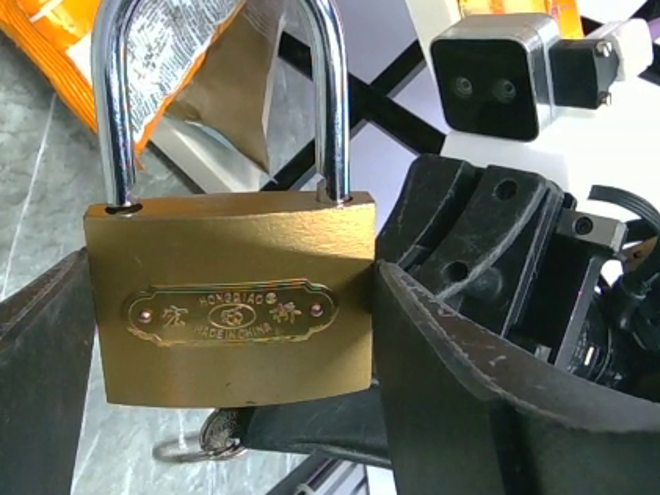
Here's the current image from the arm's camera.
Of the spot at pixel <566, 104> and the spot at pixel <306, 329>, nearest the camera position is the spot at pixel <306, 329>.
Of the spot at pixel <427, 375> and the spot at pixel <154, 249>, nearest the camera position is the spot at pixel <427, 375>.
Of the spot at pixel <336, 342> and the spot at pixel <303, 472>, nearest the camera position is the spot at pixel <336, 342>.
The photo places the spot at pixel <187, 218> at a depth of 13.4 cm.
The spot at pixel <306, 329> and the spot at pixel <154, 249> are 4.1 cm apart.
